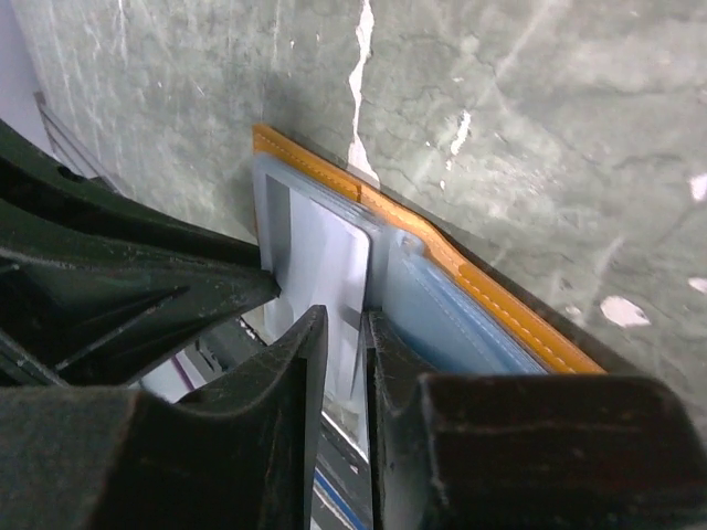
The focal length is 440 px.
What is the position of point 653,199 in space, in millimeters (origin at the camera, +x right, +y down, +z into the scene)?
(53, -11, 77)

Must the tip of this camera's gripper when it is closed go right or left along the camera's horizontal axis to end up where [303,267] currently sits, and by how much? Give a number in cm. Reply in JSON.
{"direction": "left", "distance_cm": 1.9}

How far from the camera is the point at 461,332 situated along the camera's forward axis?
4.44 inches

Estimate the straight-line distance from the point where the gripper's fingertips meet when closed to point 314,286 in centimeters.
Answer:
2.0

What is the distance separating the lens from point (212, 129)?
19.8 centimetres

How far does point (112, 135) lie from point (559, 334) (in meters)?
0.351

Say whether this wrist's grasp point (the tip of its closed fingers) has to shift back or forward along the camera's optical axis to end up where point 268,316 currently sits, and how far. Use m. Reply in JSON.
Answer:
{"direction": "forward", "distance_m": 0.057}

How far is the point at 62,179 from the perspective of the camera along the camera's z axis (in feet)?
0.479

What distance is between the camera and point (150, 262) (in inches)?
5.70

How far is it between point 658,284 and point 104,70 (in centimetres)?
33.4

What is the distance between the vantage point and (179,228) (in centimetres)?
16.5

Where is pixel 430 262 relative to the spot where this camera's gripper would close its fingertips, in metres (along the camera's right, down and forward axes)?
(0.022, -0.017, -0.031)

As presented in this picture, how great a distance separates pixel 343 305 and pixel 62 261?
8.6 cm

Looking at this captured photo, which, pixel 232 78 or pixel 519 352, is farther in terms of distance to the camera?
pixel 232 78

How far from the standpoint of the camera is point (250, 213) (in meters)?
0.201

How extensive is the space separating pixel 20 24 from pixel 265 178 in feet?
1.516

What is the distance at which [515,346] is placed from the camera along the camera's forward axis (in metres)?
0.102

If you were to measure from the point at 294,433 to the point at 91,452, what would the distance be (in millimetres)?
52

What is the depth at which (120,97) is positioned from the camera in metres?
0.281

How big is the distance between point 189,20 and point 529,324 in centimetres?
17.7

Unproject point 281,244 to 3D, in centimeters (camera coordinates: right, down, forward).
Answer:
(-3.1, -0.7, 16.5)

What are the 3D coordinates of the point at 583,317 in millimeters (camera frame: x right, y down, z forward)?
(49, 12, 96)

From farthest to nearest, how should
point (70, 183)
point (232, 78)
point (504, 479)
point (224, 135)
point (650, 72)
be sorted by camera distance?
point (224, 135), point (232, 78), point (70, 183), point (650, 72), point (504, 479)

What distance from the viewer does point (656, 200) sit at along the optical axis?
0.077 m

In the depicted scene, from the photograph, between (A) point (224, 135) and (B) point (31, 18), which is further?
(B) point (31, 18)

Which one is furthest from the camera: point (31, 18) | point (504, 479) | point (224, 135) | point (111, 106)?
point (31, 18)

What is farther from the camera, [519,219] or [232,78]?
[232,78]
